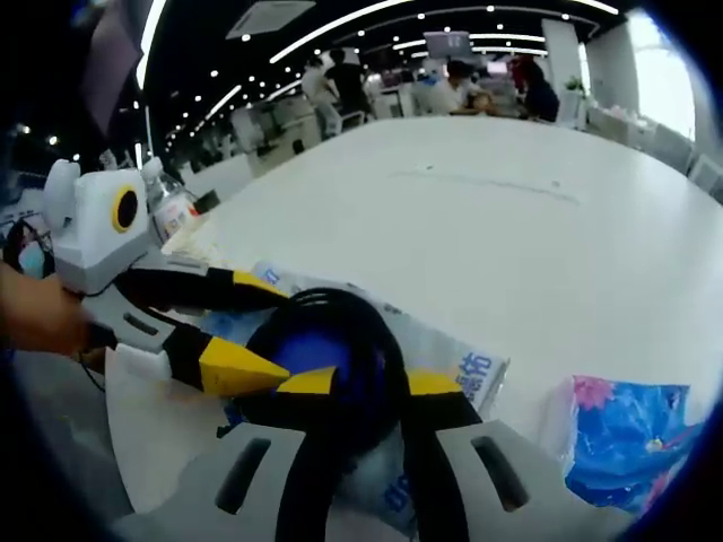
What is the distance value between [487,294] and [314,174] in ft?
1.428

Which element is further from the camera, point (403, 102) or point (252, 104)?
point (252, 104)

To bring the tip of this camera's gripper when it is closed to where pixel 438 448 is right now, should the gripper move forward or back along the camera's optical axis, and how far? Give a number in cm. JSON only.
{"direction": "back", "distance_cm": 7.5}

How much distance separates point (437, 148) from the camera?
43.0cm

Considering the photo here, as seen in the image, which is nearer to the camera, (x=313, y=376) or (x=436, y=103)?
(x=313, y=376)

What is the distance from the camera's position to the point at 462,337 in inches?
5.39

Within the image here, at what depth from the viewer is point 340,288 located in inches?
6.85

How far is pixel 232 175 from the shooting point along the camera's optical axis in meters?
1.680

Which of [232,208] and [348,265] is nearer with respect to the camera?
[348,265]

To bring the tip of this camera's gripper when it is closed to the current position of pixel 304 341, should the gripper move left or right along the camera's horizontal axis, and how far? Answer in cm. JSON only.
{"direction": "left", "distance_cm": 5.1}

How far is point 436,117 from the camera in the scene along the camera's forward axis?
75.1 centimetres

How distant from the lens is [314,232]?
0.281 metres

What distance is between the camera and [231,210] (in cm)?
46.8

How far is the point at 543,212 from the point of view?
204mm

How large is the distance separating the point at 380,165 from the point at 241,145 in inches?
192.11

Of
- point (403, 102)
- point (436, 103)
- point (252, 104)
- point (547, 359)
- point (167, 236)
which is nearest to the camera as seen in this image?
point (547, 359)

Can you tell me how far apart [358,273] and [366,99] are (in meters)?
3.087

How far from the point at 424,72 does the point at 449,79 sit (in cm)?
120.5

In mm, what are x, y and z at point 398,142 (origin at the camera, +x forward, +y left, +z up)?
(529, -78, 302)

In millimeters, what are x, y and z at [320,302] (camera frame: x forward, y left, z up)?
(159, 31, -24)

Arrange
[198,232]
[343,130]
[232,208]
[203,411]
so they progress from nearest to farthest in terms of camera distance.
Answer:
[203,411] < [198,232] < [232,208] < [343,130]

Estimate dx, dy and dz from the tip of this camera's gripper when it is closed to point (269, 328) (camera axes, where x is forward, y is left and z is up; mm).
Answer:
(28, 80, 12)

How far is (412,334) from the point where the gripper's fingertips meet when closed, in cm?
2.4

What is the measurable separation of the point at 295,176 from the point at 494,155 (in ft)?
1.390

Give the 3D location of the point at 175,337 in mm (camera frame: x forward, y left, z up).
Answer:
(90, 98, -36)

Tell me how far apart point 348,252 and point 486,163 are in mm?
280

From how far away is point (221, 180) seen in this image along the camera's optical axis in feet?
5.423
